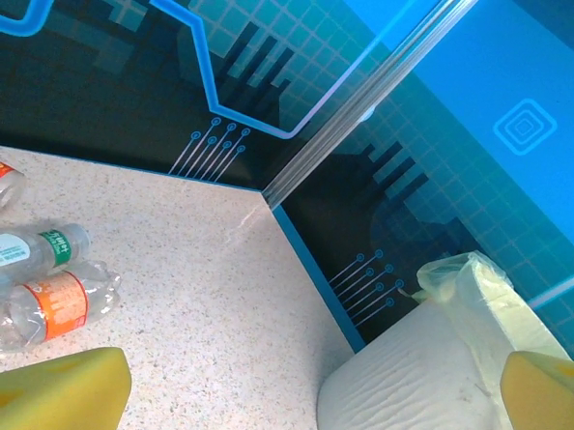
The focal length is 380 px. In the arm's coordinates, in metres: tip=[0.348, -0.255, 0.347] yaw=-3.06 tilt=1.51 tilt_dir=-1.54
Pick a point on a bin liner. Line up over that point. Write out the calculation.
Bin liner: at (473, 290)
Spot straight below the gripper: below the image
Error right in the image ≈ 0.274 m
Error up in the image ≈ 0.274 m
Image right, in the arm's axes = (cos(yaw), sin(yaw)) = (cos(-3.06), sin(-3.06)) = (-0.997, -0.082)
Image up, in the arm's axes = (-sin(yaw), cos(yaw)) = (0.082, -0.997)
Move = error right * image right + error up * image up = 0.274 * (-0.997, -0.082) + 0.274 * (0.082, -0.997) = (-0.251, -0.296) m
New position = tip + move = (0.348, -0.255) + (-0.251, -0.296) = (0.097, -0.551) m
Distance to move = sqrt((-0.251)^2 + (-0.296)^2) = 0.388 m
Lined up to begin with (within 0.02 m)? 0.388 >= 0.02, so no
